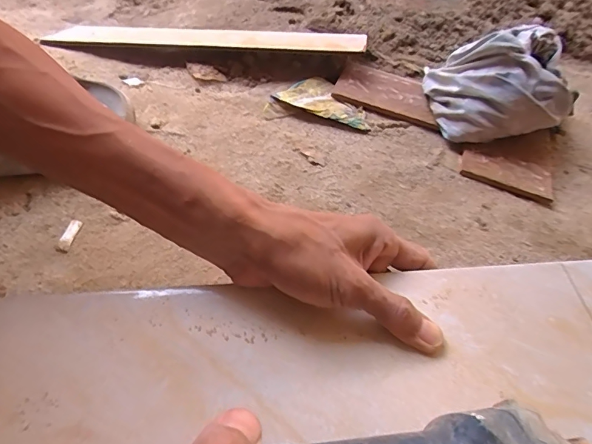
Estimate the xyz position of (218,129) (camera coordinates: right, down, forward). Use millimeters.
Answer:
(-98, -116, 524)

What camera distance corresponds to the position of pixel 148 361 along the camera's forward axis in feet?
0.807

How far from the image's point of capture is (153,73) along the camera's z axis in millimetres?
615

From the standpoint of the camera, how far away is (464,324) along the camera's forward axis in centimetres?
27.9

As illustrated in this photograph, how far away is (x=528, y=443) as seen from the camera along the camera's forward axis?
0.546 ft

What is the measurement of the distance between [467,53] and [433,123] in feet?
0.300

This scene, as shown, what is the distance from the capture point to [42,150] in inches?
10.75

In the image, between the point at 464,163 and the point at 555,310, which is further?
the point at 464,163

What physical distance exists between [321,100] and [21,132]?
38.0 cm

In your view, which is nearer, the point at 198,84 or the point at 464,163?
the point at 464,163

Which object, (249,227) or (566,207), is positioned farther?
(566,207)

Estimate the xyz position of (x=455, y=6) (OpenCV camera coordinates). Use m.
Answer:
(0.268, -0.363, 0.703)

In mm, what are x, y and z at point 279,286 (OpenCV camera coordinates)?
(-10, 39, 254)

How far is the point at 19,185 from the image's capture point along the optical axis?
441mm

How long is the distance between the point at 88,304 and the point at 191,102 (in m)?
0.364

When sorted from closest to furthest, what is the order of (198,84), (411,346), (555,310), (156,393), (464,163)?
(156,393) → (411,346) → (555,310) → (464,163) → (198,84)

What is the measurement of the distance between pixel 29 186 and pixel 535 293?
0.483m

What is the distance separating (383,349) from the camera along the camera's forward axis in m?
0.264

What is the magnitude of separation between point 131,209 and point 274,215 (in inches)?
3.97

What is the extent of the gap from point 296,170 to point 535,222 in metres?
0.281

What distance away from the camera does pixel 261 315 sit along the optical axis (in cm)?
26.8

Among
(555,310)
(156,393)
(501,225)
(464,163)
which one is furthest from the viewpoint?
(464,163)

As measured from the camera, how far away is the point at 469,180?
0.506 metres
